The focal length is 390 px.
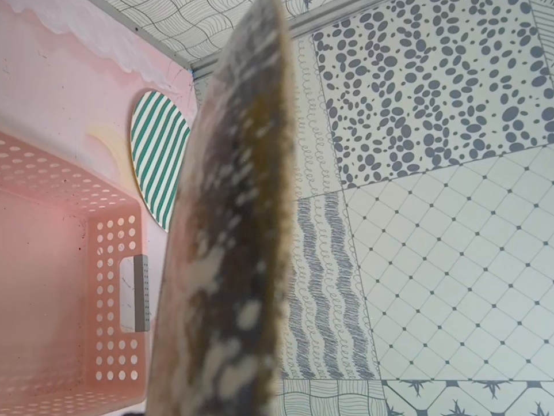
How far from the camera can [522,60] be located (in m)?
0.791

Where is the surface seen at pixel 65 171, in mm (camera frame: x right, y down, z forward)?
(-202, -34, 337)

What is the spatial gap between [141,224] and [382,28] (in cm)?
64.9

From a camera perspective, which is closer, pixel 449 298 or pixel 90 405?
pixel 90 405

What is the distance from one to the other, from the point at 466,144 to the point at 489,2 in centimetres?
23.2

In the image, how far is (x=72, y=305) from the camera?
1.295 feet

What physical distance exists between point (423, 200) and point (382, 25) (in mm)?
330

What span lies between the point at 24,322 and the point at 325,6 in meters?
0.792

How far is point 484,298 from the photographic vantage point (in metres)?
0.789

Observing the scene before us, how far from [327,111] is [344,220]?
215 millimetres

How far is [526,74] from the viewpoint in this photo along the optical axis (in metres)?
0.788

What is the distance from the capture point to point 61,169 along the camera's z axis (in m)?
0.333

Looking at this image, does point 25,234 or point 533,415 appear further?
point 533,415

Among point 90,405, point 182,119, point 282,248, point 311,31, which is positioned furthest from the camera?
point 311,31

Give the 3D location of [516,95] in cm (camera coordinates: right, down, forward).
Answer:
(38.0, -17.5, 78.9)

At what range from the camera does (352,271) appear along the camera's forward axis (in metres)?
0.845

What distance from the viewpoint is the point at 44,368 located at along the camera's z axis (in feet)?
1.126

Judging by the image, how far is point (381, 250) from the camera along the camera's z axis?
0.832m

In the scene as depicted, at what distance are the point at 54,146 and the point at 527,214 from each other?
753mm

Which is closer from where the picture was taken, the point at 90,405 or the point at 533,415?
the point at 90,405

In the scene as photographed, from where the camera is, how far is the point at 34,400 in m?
0.315

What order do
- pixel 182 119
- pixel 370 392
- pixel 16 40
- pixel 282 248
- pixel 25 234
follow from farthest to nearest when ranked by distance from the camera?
pixel 370 392 → pixel 182 119 → pixel 16 40 → pixel 25 234 → pixel 282 248

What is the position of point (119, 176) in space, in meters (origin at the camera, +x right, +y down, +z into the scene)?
(-0.229, -0.043, 0.530)
